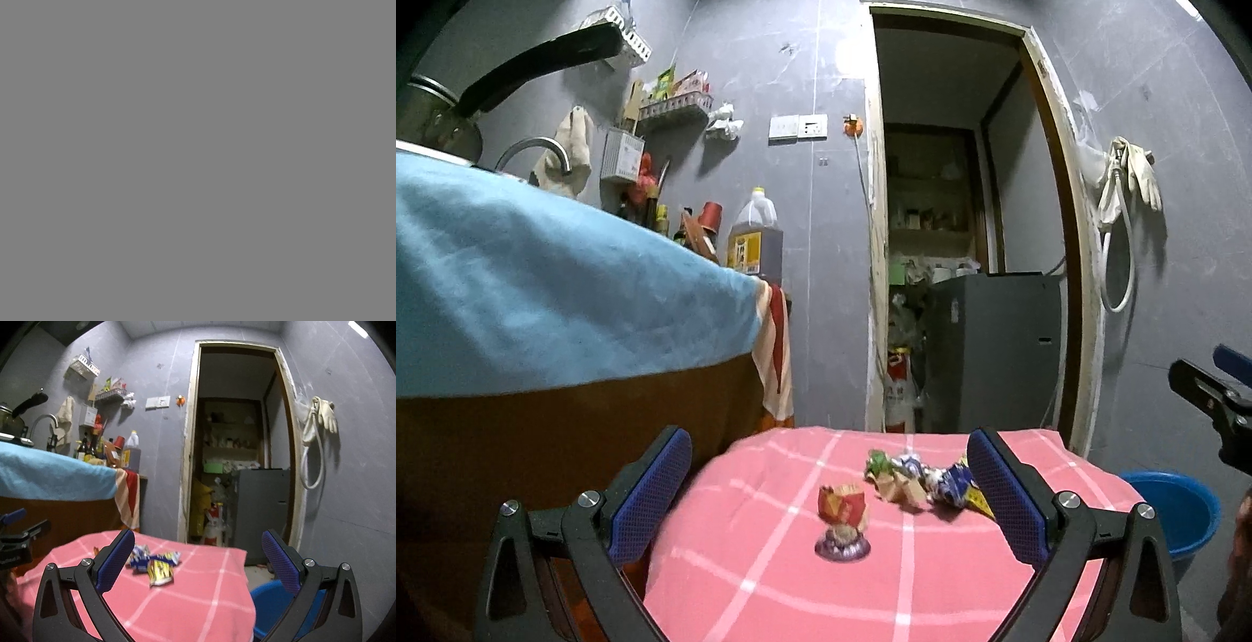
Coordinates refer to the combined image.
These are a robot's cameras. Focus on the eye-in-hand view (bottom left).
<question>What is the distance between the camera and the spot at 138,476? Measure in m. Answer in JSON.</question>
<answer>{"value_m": 0.755}</answer>
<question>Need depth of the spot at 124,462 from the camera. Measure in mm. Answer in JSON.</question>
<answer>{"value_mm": 736}</answer>
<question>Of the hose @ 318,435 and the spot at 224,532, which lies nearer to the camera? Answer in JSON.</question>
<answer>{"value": "hose @ 318,435"}</answer>
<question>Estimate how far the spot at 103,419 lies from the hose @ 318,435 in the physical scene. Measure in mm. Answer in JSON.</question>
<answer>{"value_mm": 1463}</answer>
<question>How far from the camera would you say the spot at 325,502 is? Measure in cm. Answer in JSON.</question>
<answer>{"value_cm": 63.6}</answer>
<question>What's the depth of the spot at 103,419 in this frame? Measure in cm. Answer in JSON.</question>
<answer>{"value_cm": 95.4}</answer>
